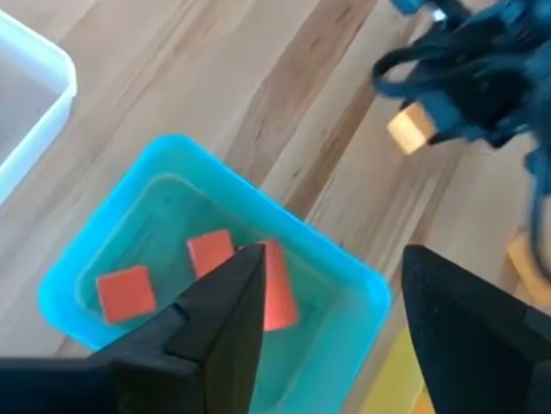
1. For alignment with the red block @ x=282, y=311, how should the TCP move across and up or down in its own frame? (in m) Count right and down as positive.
-0.02, 0.14
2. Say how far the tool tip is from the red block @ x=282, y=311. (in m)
0.23
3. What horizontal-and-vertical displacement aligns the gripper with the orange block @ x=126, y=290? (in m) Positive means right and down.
-0.12, 0.11
